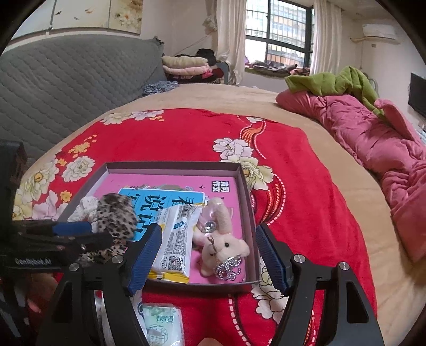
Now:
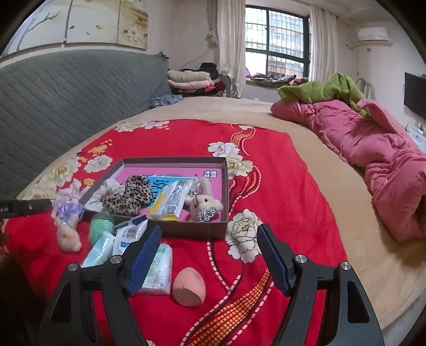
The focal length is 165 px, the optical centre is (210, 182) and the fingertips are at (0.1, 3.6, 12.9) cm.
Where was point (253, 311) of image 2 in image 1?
out of view
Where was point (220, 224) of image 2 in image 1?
[248, 283]
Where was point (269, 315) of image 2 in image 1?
out of view
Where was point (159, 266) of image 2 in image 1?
[169, 341]
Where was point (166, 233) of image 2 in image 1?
[172, 289]
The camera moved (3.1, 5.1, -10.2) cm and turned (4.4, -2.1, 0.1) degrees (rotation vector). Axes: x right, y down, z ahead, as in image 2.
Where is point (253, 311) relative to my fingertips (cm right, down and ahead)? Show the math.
Same point in image 1: out of view, so can't triangulate
Depth by eye: about 14.4 cm
Right of the camera: about 5.1 cm
Down from the camera: about 15.2 cm
From the fingertips = (right, down, depth) - fingertips = (5.1, 15.2, 14.4) - (0.1, 3.6, 12.9) = (5.0, 11.6, 1.5) cm
Would closing now pinch that exact spot? no
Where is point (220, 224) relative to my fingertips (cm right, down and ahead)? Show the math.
Same point in image 1: (248, 283)
Lens distortion: too large to triangulate
Depth by eye: about 23.0 cm
Right of the camera = (x - centre x) * depth / focal length = (220 - 210) * 23.0 / 165 = 1.4 cm
Down from the camera = (y - centre y) * depth / focal length = (224 - 182) * 23.0 / 165 = 5.9 cm
From the fingertips = (right, down, depth) - fingertips = (1.4, 5.9, 23.0) - (0.1, 3.6, 12.9) = (1.3, 2.3, 10.1) cm
Would closing now pinch that exact spot? no
